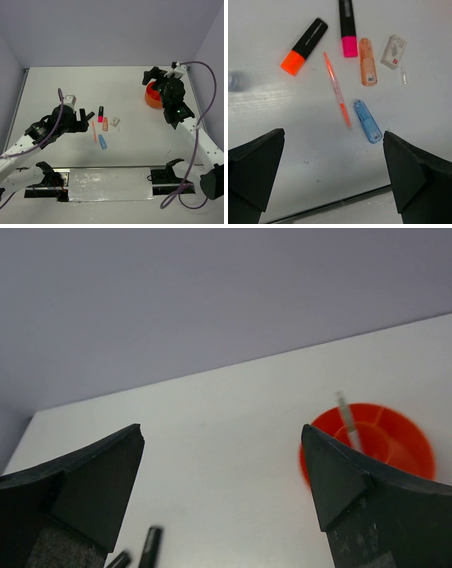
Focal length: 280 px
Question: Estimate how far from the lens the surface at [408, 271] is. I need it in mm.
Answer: 446 millimeters.

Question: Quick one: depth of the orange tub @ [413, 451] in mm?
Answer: 337 millimeters.

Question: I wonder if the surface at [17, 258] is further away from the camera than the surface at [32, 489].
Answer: Yes.

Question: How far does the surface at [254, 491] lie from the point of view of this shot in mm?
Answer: 448 millimeters.

